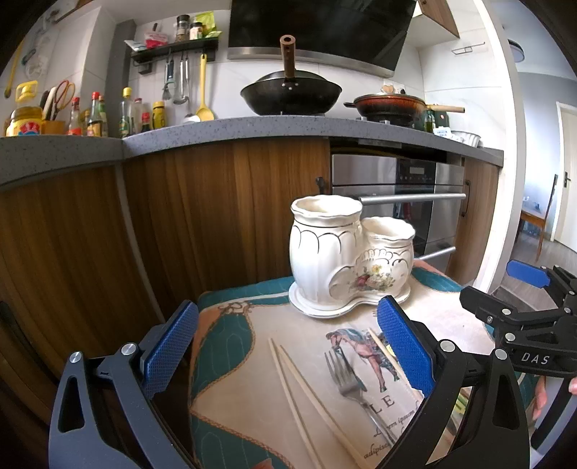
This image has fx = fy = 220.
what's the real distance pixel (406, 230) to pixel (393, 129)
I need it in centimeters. about 33.6 cm
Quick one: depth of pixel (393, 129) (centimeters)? about 47.0 cm
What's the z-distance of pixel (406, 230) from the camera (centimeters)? about 27.7 cm
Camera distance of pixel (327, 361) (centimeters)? about 22.1 cm
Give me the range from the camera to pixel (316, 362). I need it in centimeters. about 22.1 cm
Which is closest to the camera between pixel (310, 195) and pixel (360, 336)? pixel (360, 336)
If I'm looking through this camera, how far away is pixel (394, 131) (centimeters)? about 47.3 cm
